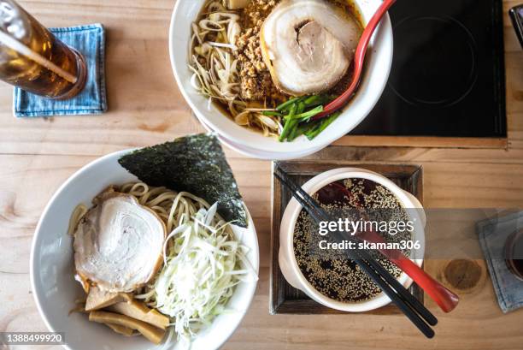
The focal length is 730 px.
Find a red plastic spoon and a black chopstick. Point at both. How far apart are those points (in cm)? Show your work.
Red plastic spoon: at (416, 274), depth ~ 69.2 cm
Black chopstick: at (367, 263), depth ~ 70.3 cm
Difference across the image ~ 4.6 cm
Depth difference = 70.3 - 69.2 = 1.1 cm
Straight-line distance = sqrt(difference across the image**2 + depth difference**2) = sqrt(4.6**2 + 1.1**2) = 4.7 cm
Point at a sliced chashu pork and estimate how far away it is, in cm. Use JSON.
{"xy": [118, 243], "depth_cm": 72.9}
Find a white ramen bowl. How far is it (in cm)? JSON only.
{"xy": [291, 219], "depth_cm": 73.7}
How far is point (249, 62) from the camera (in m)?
0.76
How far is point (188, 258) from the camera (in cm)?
71.4
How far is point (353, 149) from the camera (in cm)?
79.9
